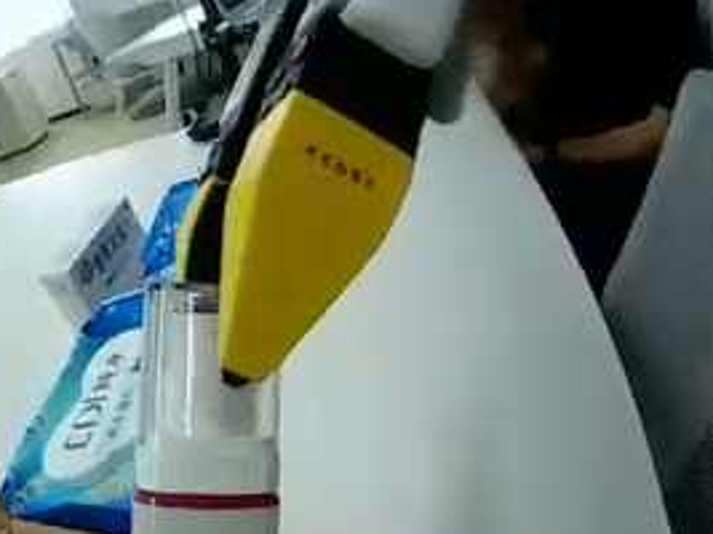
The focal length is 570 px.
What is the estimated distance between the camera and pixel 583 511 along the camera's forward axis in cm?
22.3

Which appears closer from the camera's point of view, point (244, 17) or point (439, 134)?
point (439, 134)

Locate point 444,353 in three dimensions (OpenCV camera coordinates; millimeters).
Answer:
(52, 49, 322)

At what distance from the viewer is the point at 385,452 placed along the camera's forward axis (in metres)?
0.270

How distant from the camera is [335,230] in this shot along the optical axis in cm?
9.6

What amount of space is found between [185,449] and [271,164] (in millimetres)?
53

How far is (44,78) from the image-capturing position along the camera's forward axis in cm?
400.7

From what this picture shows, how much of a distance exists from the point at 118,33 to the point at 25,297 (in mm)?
4213

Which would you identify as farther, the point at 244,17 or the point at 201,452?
the point at 244,17

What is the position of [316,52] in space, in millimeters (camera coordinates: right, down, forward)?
(-5, -38, 95)

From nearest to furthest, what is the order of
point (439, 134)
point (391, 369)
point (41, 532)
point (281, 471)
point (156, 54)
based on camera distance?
point (41, 532) < point (281, 471) < point (391, 369) < point (439, 134) < point (156, 54)

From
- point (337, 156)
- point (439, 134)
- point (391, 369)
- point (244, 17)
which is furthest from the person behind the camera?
point (244, 17)

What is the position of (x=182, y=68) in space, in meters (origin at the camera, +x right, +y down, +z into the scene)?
(-0.676, -0.841, 2.163)

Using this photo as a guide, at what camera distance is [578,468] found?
24.2 centimetres

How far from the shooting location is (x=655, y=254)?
0.294m

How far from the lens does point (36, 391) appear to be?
1.160 feet

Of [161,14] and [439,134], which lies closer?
[439,134]

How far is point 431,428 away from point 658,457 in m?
0.130

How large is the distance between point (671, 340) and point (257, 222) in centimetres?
26.8

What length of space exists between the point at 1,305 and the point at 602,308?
52.5cm

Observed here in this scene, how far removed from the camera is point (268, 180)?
90 millimetres

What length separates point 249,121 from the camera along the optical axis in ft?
0.459
